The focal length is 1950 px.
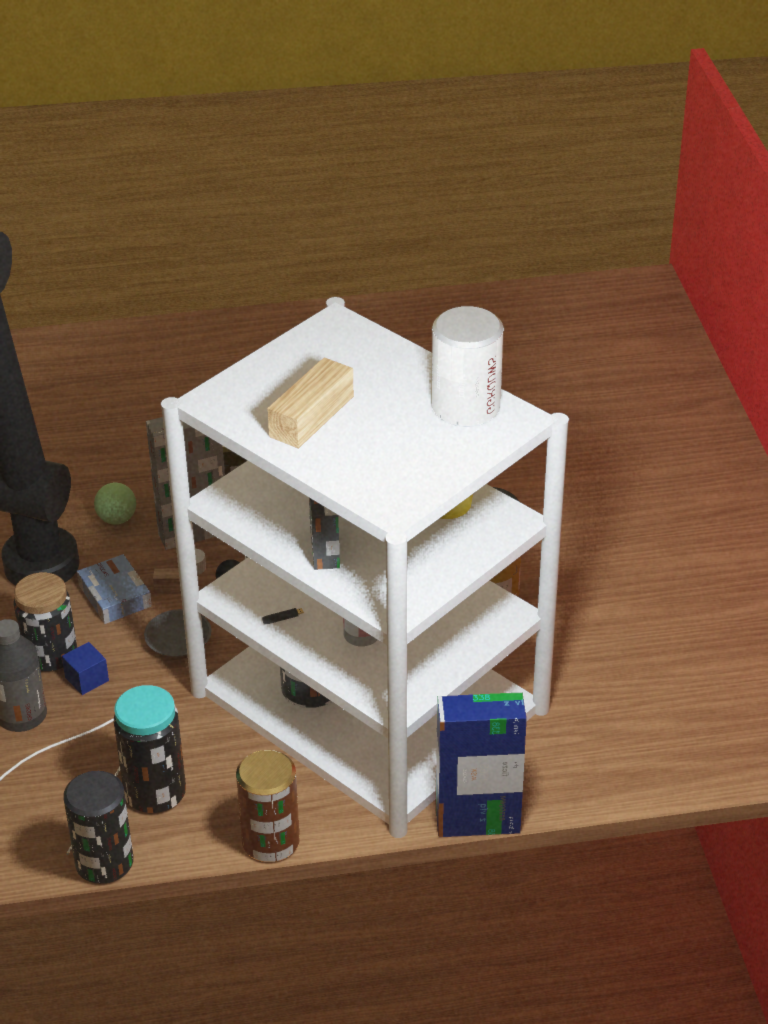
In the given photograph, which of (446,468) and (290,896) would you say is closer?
(446,468)

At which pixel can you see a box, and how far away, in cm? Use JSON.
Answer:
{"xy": [480, 764], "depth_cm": 215.8}

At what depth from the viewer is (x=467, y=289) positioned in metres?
3.081

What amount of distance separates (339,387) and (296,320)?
0.946 meters

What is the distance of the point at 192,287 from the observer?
4.661 m

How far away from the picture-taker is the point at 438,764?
217.0 cm

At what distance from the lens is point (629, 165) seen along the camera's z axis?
16.641 feet

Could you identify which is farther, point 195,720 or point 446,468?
point 195,720

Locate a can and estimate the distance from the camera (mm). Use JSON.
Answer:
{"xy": [98, 826], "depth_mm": 2121}

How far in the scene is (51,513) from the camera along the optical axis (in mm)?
2486

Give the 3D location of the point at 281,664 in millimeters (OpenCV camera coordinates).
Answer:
(-117, 175, 2239)

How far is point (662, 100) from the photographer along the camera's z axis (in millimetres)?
5332

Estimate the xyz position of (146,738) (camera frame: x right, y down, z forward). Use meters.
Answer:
(-0.265, 0.253, 2.181)

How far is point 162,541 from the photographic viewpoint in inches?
103.29

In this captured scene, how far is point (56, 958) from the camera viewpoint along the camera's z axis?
318.4 centimetres

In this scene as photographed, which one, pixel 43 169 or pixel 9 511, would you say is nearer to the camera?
pixel 9 511

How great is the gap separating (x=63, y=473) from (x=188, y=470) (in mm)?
163

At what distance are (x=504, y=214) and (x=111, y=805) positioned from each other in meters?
3.035

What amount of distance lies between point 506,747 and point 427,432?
1.179 feet
